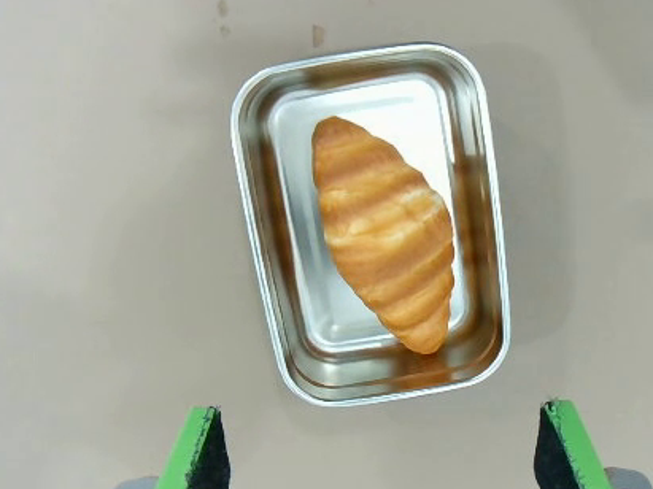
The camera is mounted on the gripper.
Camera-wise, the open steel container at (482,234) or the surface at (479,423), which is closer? The open steel container at (482,234).
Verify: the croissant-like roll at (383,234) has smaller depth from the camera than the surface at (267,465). Yep.
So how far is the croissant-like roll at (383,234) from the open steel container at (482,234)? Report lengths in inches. 2.5 in.
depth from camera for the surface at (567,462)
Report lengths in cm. 10.3 cm.
